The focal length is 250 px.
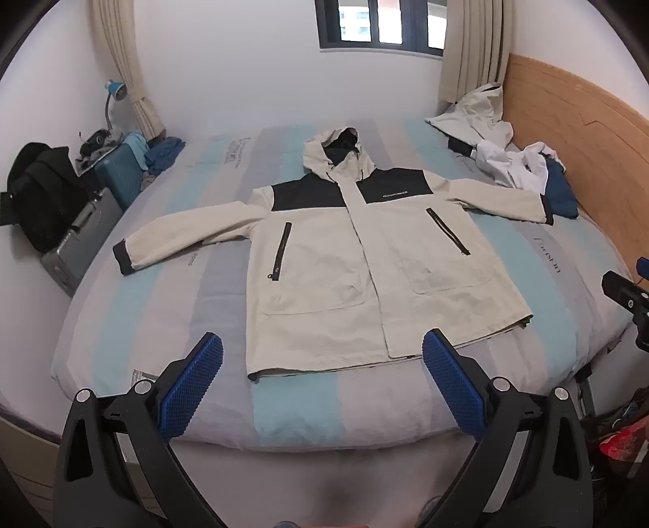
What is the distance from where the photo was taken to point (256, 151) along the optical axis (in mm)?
1004

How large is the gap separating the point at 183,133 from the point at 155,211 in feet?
2.191

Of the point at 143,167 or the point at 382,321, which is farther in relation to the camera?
the point at 143,167

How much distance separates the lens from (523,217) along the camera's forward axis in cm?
59.6

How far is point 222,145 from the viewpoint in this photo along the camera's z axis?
3.530ft

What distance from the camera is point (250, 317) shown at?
438mm

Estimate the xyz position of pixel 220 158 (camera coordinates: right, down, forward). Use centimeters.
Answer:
(-48.1, -49.7, 100.3)

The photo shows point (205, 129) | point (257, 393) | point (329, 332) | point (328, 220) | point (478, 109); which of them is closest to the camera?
point (257, 393)

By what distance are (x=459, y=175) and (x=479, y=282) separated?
557 mm

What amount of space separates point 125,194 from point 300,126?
3.142 feet

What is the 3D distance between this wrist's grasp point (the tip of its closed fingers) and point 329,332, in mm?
295

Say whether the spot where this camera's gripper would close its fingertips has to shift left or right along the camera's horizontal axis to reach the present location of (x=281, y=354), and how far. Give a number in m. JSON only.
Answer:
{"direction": "left", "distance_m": 0.071}

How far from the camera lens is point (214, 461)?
0.952 ft

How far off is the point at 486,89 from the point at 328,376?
1.479 m

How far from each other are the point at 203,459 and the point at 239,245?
49.2cm

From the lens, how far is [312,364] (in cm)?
37.7

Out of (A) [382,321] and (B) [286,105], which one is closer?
(A) [382,321]

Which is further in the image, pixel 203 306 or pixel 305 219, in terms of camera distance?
pixel 305 219

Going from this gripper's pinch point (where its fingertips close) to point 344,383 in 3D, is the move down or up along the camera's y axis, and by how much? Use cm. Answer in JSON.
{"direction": "down", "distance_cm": 14.6}

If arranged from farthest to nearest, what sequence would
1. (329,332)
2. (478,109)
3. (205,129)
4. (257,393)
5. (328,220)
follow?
(205,129) → (478,109) → (328,220) → (329,332) → (257,393)

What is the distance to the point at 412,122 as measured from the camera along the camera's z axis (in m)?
1.070

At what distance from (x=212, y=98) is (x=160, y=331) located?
1.205 meters

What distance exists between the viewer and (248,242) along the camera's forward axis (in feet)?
1.989

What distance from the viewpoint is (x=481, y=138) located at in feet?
2.993

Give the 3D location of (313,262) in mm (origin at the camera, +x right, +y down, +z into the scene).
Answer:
(-23, -7, 526)

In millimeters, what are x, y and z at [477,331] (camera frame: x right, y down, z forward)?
(287, 121, 392)

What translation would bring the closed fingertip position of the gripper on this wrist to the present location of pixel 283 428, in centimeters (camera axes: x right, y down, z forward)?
(-6.0, 20.5, 17.8)
